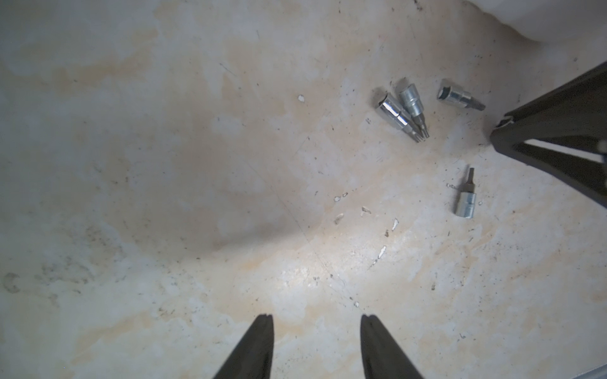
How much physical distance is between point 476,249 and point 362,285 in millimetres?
96

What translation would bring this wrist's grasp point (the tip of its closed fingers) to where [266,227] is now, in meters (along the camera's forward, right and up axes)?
(0.047, -0.028, 0.031)

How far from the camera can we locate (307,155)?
0.451 ft

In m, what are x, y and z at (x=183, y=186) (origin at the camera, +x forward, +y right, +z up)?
(0.131, -0.077, 0.005)

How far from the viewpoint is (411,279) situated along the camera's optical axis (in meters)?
0.165

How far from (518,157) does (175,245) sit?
223 mm

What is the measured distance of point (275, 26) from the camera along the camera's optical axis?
122 millimetres

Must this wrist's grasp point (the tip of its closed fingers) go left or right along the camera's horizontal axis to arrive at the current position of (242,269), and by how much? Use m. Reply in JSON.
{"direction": "left", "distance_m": 0.045}

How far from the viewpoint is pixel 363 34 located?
12.9 centimetres

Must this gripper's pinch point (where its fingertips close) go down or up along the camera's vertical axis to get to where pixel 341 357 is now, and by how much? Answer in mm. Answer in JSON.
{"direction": "down", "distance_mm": 69}

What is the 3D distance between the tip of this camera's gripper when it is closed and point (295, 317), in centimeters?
7.0

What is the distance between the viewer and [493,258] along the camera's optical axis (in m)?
0.172

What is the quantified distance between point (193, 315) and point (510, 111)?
24.6 centimetres

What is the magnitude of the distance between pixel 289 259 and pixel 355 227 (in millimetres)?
51

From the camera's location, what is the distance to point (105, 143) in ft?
0.396

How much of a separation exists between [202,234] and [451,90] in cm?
18.0

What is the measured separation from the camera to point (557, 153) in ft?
0.386

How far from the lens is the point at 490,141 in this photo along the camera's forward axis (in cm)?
14.4

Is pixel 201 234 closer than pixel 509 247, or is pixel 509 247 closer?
pixel 201 234

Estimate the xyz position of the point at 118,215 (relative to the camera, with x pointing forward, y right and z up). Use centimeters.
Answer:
(12.8, -11.5, -1.1)

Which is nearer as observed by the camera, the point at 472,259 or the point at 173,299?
the point at 173,299

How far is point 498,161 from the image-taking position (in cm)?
15.8

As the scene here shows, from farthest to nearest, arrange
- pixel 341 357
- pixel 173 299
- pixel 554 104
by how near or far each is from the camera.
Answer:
pixel 341 357 > pixel 173 299 > pixel 554 104

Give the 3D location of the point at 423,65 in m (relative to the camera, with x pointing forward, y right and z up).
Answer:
(0.138, 0.075, 0.080)

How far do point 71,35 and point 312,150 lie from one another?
13.8 centimetres

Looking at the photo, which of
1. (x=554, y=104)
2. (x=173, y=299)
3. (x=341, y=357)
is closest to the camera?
(x=554, y=104)
